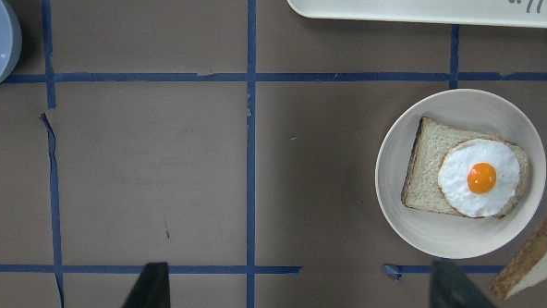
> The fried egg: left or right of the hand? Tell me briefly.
In this image, the fried egg sits on the gripper's right.
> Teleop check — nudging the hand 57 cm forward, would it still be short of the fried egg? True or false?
false
